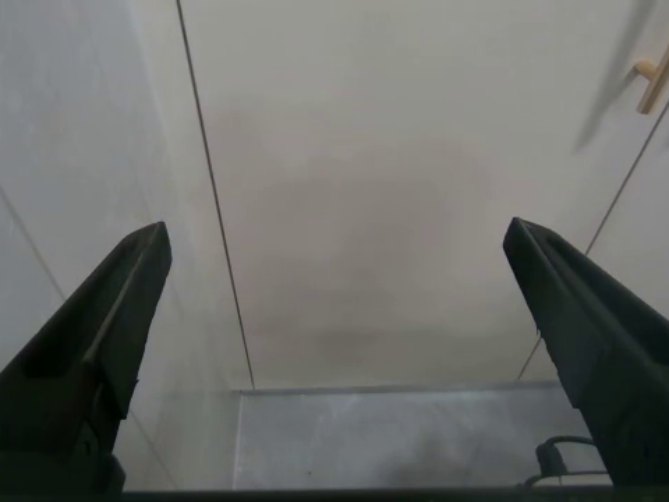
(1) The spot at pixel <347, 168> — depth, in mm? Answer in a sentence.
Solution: The range from the camera to the spot at pixel <347, 168> is 446 mm.
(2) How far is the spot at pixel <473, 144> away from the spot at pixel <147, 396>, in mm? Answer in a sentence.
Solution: Measured point to point, the spot at pixel <473, 144> and the spot at pixel <147, 396> are 361 mm apart.
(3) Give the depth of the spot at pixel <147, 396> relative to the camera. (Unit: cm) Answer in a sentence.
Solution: Seen from the camera, the spot at pixel <147, 396> lies at a depth of 34.6 cm.
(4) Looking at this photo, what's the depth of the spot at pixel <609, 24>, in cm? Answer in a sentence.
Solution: In this image, the depth of the spot at pixel <609, 24> is roughly 37.5 cm.
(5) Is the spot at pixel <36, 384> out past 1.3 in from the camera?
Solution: yes
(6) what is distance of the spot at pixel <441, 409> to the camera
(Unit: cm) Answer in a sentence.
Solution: Relative to the camera, the spot at pixel <441, 409> sits at a depth of 72.7 cm.
